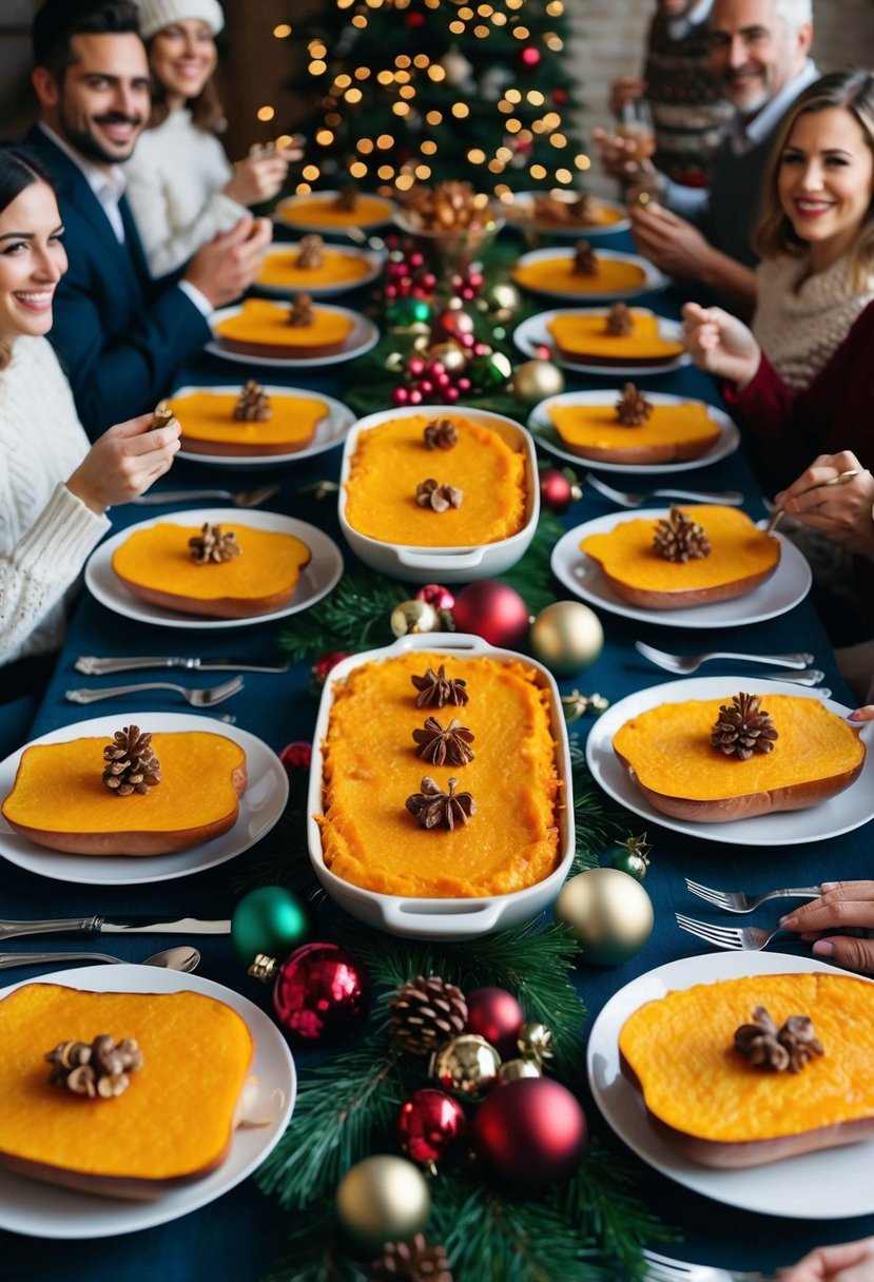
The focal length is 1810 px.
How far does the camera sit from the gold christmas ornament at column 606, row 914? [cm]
~149.1 centimeters.
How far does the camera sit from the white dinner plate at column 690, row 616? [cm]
~193.3 centimeters.
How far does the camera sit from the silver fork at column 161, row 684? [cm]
~182.0 centimeters.
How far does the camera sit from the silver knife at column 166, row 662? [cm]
~185.0 centimeters.
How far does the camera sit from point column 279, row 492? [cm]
~222.0 centimeters.
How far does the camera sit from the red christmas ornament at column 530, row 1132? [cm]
~131.7 centimeters.
